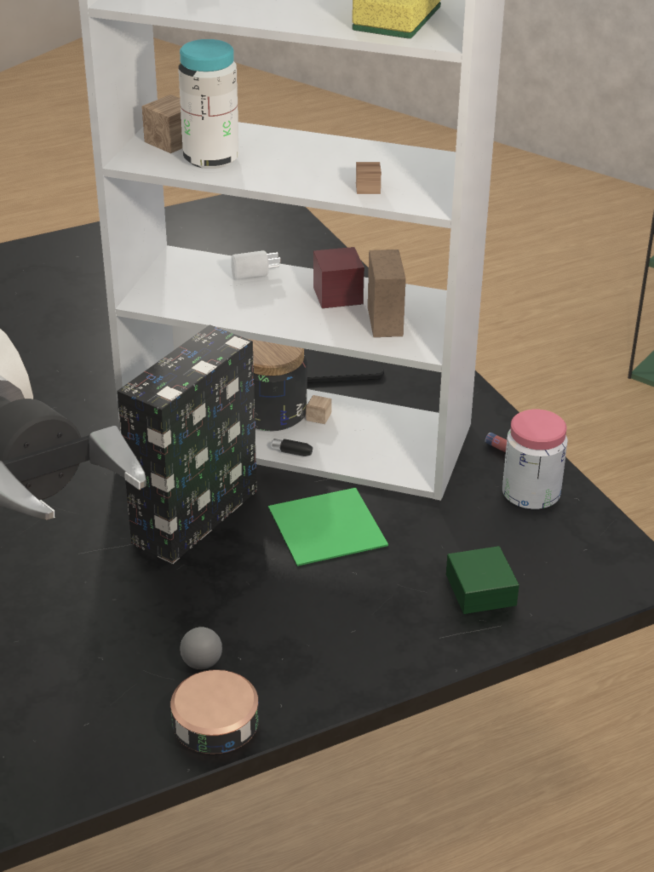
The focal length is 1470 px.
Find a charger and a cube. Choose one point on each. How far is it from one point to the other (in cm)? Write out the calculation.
Charger: at (253, 264), depth ≈ 175.6 cm
Cube: at (338, 278), depth ≈ 169.9 cm
Offset across the image ≈ 10.4 cm
Depth offset = 175.6 - 169.9 = 5.7 cm
Straight-line distance = √(offset across the image² + depth offset²) = √(10.4² + 5.7²) = 11.9 cm
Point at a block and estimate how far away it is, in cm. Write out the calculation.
Location: (368, 177)
Opposite edges: (368, 162), (368, 193)
Apparent size = 193 - 162 = 31 px
Real size ≈ 3.3 cm
Distance from the camera = focal length · real size / apparent size = 1470 · 3.3 / 31 = 156.5 cm
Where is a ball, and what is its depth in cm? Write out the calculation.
Location: (201, 648)
Opposite edges: (191, 629), (210, 666)
Apparent size = √((210 - 191)² + (666 - 629)²) = 42 px
Real size ≈ 4.1 cm
Distance from the camera = focal length · real size / apparent size = 1470 · 4.1 / 42 = 143.5 cm
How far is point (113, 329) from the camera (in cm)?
173.3
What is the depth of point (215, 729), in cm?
139.9
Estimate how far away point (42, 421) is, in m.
1.310
